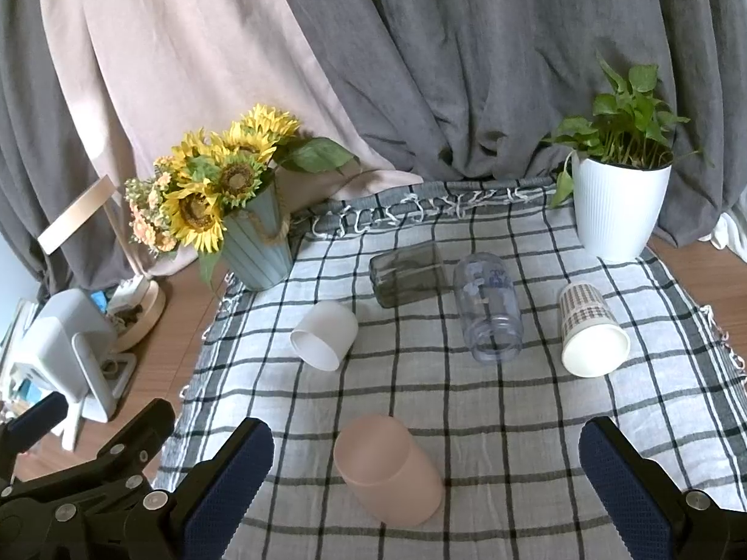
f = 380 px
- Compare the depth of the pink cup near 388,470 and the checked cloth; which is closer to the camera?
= pink cup
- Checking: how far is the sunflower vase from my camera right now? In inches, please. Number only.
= 20.1
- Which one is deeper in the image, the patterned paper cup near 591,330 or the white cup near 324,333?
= white cup
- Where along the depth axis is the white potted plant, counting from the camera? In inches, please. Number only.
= 16.7
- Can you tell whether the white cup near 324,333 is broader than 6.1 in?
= No.
